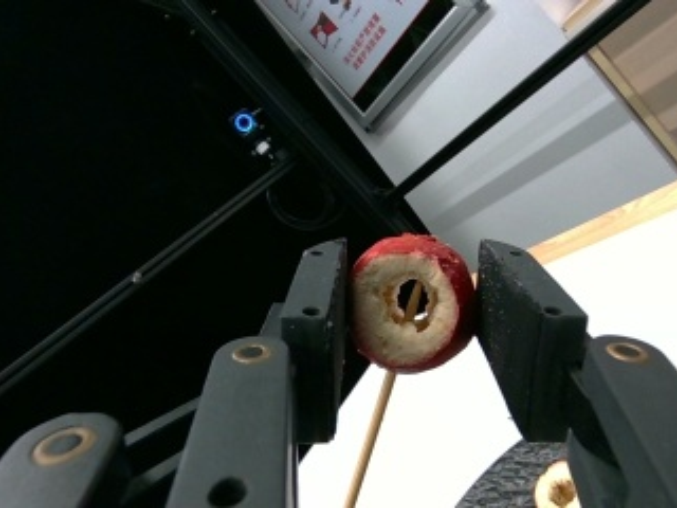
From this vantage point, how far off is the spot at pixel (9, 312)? 109.7 cm
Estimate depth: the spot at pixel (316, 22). 164.3 cm
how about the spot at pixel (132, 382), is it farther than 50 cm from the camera Yes
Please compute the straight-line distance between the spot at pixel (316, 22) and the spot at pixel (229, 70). 41.1 cm
